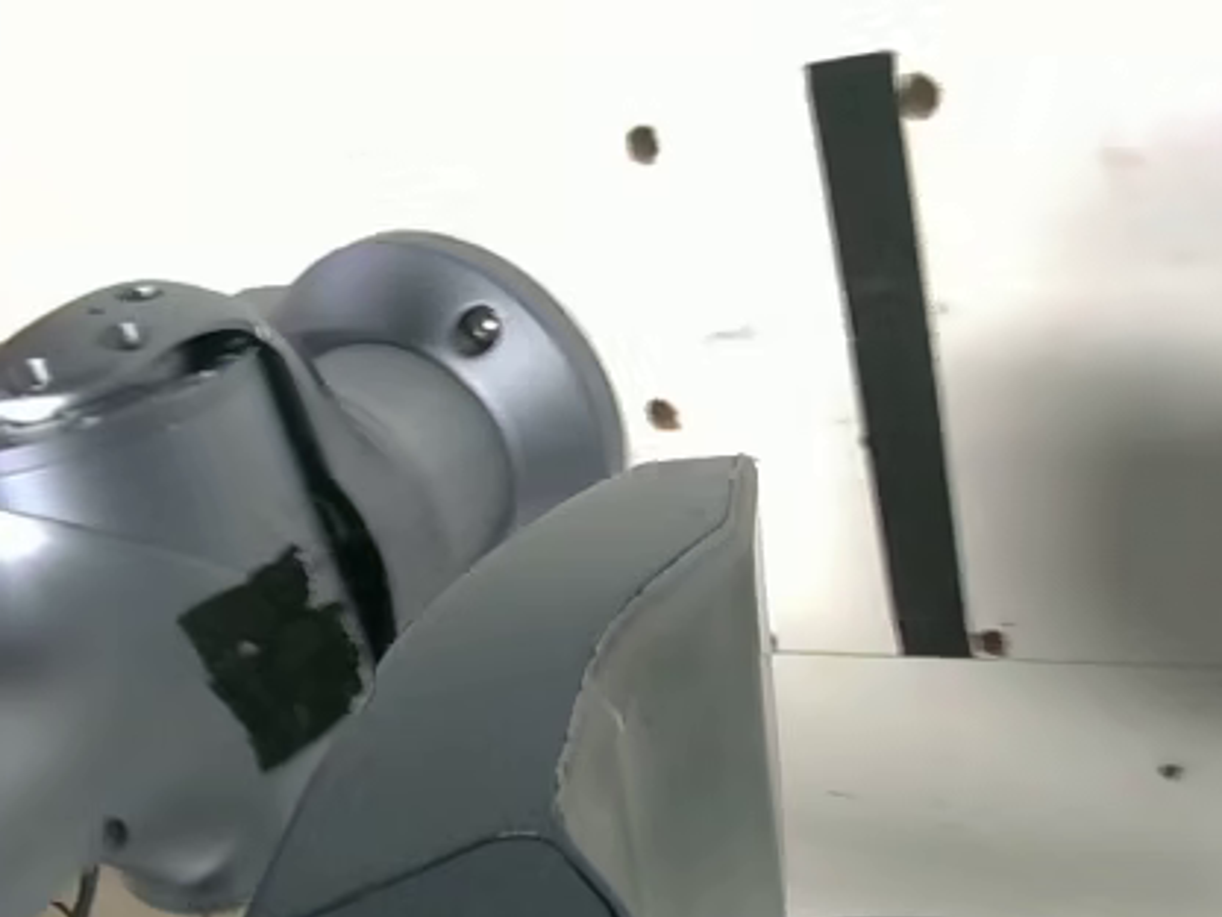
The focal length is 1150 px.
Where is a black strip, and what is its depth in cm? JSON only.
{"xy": [885, 354], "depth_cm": 26.9}
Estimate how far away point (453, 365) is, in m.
0.28
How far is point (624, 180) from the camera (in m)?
0.27
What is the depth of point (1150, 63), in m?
0.22
